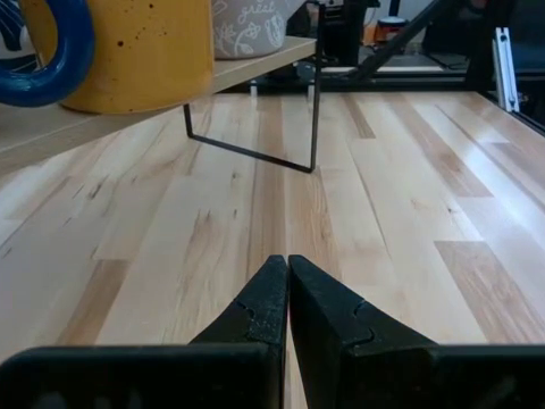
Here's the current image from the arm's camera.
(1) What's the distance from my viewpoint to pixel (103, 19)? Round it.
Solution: 16 cm
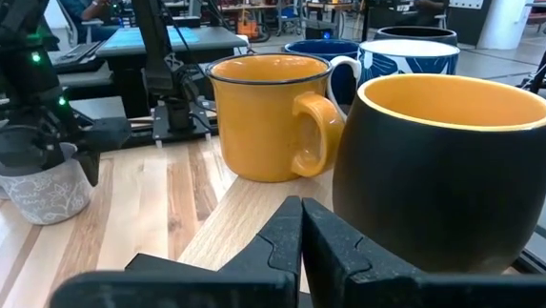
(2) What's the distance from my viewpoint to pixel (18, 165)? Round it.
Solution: 38 cm
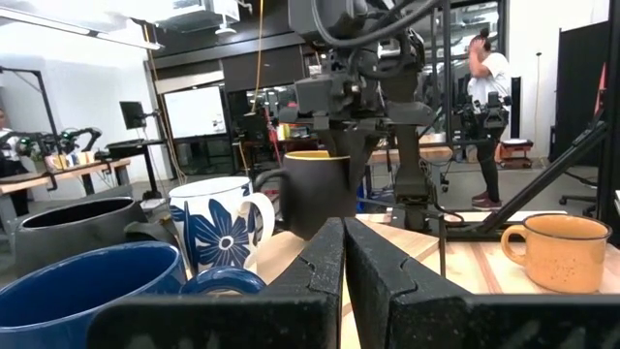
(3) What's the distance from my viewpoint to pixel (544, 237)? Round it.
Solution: 48 cm
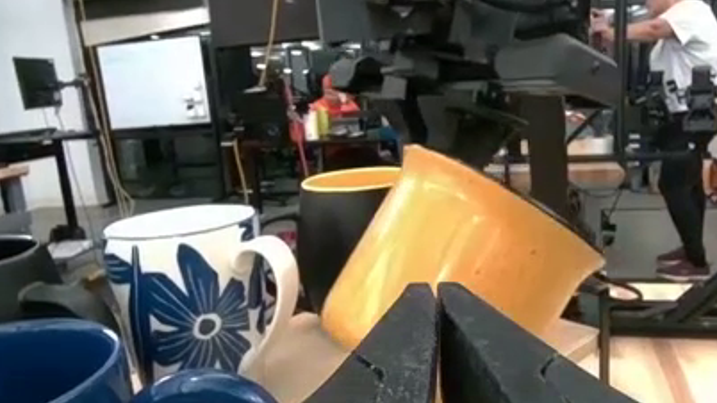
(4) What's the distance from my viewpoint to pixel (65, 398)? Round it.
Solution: 16 cm
